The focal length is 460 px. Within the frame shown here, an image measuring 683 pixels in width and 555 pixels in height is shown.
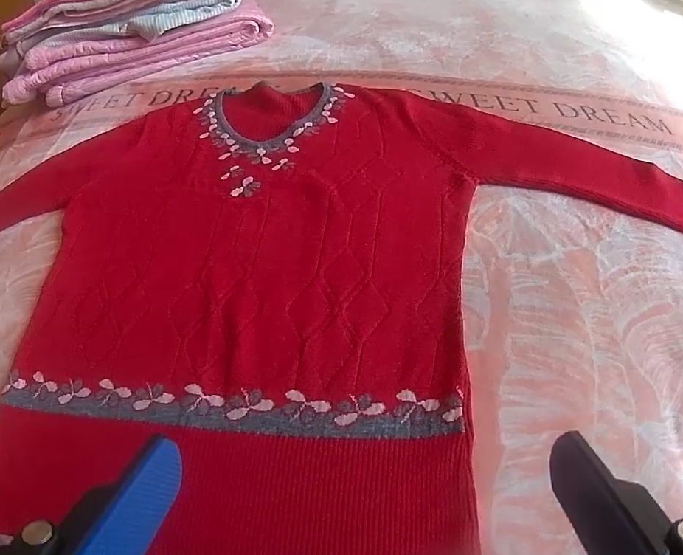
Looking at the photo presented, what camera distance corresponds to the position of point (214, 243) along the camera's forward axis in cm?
40.1

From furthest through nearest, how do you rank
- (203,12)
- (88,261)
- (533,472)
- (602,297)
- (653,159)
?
1. (203,12)
2. (653,159)
3. (88,261)
4. (602,297)
5. (533,472)

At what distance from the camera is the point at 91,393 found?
1.029 ft

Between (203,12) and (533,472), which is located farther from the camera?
(203,12)

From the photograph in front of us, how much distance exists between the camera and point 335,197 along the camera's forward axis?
43.0 centimetres

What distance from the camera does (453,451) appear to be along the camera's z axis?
0.899ft

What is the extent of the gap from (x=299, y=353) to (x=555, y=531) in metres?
0.221

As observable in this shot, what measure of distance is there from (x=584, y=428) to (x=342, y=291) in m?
0.215

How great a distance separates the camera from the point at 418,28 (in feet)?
2.450

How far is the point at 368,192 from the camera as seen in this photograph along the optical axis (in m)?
0.434

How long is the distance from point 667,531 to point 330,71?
67.0 cm

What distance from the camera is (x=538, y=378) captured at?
1.010 feet

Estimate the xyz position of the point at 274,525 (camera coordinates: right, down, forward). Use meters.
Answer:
(-0.044, 0.153, 0.249)

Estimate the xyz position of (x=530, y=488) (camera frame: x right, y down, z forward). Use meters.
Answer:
(0.123, 0.137, 0.255)

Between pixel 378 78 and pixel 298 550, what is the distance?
1.925 feet

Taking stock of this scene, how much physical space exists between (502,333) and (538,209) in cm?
16.3

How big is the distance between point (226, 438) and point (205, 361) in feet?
0.215

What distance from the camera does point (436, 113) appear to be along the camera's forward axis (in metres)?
0.525

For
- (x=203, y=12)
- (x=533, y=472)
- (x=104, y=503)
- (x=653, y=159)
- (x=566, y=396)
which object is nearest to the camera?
(x=104, y=503)

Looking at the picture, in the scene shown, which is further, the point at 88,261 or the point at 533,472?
the point at 88,261

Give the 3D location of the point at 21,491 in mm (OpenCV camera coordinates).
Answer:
(-254, 159, 257)

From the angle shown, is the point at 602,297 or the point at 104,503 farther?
the point at 602,297

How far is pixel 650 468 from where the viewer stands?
0.250 metres
